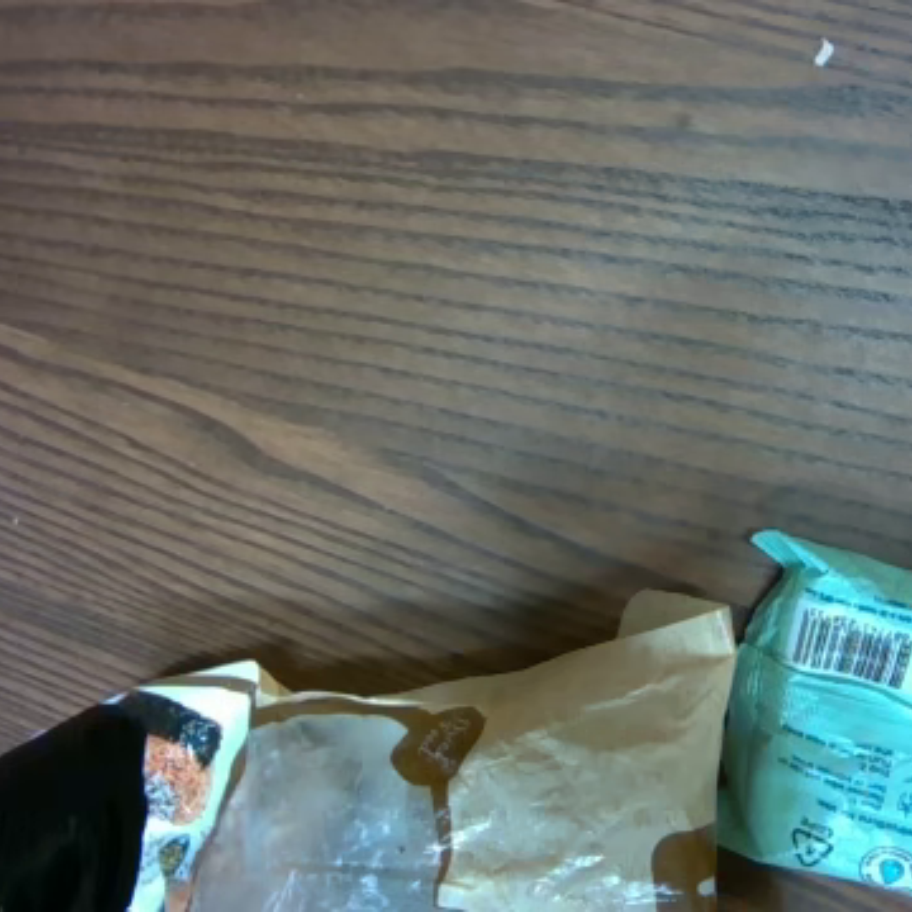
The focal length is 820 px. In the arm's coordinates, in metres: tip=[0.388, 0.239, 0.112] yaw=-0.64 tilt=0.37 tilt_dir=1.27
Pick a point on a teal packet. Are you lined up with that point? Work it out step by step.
Teal packet: pixel (885, 657)
Going straight down, the gripper lands at: (637, 551)
Offset right in the image ≈ 0.056 m
Offset up in the image ≈ -0.017 m
Image right, in the arm's axes = (cos(yaw), sin(yaw)) = (cos(-0.64), sin(-0.64)) = (0.802, -0.597)
Image up, in the arm's axes = (-sin(yaw), cos(yaw)) = (0.597, 0.802)
Move = offset right * image right + offset up * image up = 0.056 * (0.802, -0.597) + (-0.017) * (0.597, 0.802) = (0.035, -0.047) m
Target = tip + move = (0.388, 0.239) + (0.035, -0.047) = (0.423, 0.192) m
Distance to move = sqrt(0.035^2 + (-0.047)^2) = 0.059 m
Lined up (within 0.02 m)? 0.059 >= 0.02, so no
